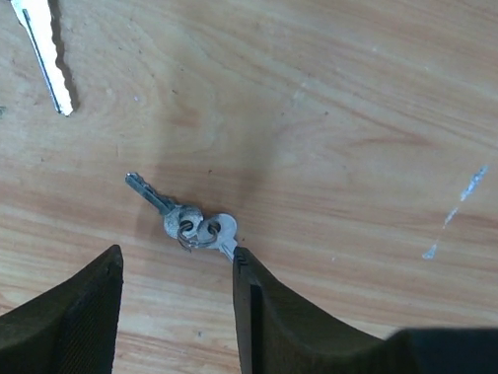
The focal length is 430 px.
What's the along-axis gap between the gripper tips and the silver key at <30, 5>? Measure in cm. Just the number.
4.2

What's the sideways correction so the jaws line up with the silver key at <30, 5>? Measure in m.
left 0.043

